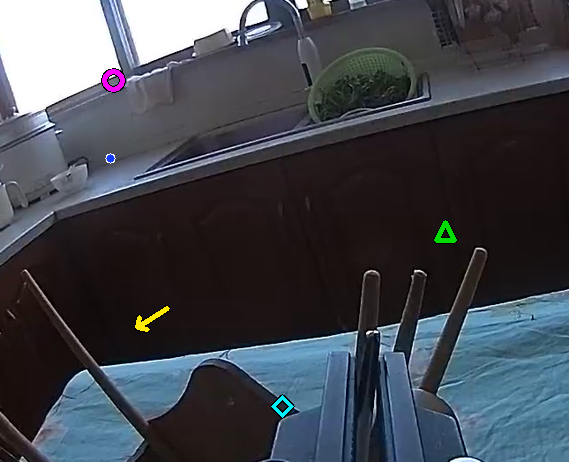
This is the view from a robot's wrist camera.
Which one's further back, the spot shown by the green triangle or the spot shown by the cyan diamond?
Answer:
the spot shown by the green triangle
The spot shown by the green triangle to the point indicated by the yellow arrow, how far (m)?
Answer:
about 0.91 m
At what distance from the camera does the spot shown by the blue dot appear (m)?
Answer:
about 1.95 m
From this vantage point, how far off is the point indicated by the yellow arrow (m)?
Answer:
about 1.53 m
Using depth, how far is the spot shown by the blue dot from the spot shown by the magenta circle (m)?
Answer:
about 0.31 m
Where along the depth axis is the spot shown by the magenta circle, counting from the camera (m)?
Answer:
about 1.98 m
